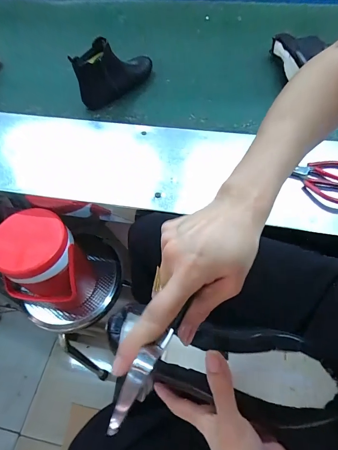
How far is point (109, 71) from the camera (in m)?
0.676
